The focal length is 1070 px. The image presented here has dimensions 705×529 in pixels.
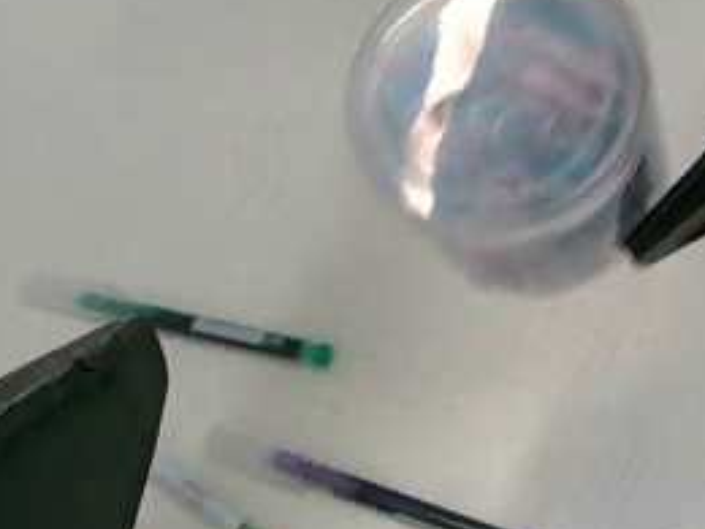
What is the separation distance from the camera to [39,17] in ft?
1.80

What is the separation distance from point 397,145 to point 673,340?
25.3 centimetres

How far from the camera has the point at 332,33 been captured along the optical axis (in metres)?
0.51

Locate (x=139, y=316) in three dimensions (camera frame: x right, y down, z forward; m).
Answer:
(-0.089, 0.022, 0.470)

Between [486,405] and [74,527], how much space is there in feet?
1.04

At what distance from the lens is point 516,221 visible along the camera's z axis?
19.7 cm

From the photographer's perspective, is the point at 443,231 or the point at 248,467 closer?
the point at 443,231

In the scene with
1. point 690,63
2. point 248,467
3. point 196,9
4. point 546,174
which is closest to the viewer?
point 546,174

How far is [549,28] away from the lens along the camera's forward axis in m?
0.21

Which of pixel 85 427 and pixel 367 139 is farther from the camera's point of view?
pixel 367 139

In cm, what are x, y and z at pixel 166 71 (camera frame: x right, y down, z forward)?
(-8.7, -9.2, 52.2)

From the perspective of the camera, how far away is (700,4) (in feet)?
1.58

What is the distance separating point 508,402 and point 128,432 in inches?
11.80

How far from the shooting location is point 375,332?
17.74 inches

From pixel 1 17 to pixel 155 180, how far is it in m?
0.13

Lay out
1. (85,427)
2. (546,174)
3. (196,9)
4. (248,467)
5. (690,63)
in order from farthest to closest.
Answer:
(196,9), (690,63), (248,467), (546,174), (85,427)

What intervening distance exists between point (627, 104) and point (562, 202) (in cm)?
2.3

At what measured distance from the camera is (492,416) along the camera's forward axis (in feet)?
1.40

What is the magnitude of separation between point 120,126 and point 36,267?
0.250ft

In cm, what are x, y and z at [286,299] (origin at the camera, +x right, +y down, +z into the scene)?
(-2.7, 1.5, 46.4)

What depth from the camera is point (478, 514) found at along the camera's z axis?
413mm

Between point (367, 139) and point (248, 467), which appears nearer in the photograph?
point (367, 139)

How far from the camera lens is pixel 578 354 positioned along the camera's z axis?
1.411 ft
